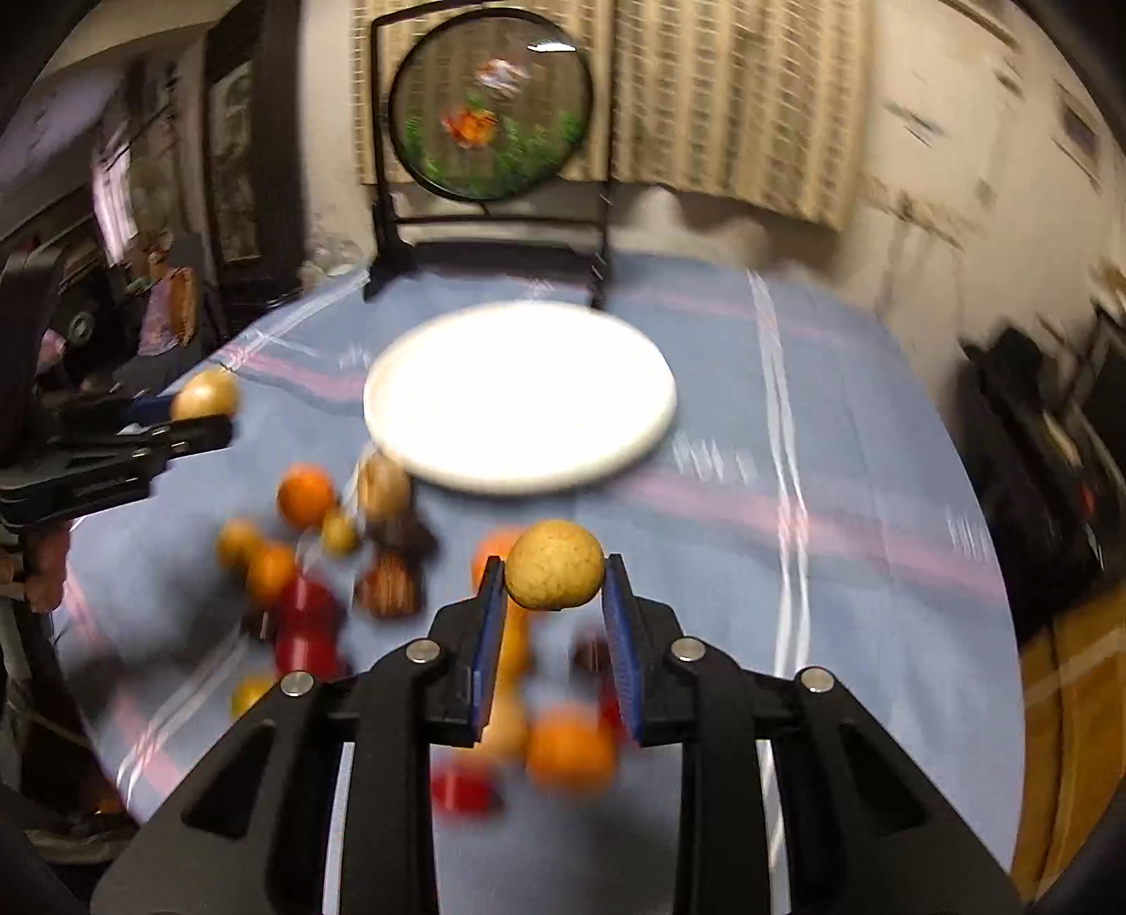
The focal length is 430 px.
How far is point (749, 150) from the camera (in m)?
0.770
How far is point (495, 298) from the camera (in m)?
0.544
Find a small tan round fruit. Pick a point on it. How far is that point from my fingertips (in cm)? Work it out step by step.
Where the fingertips would meet: pixel (560, 578), depth ≈ 12.9 cm
Small tan round fruit: pixel (555, 565), depth ≈ 10.8 cm
Ahead = object depth - fingertip depth = 10.8 - 12.9 = -2.1 cm
Right of the fingertips ≈ -0.1 cm
Down from the fingertips ≈ -0.9 cm
Straight-line distance = √(ahead² + right² + down²) = √((-2.1)² + (-0.1)² + (-0.9)²) = 2.3 cm
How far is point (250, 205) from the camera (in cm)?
113.7
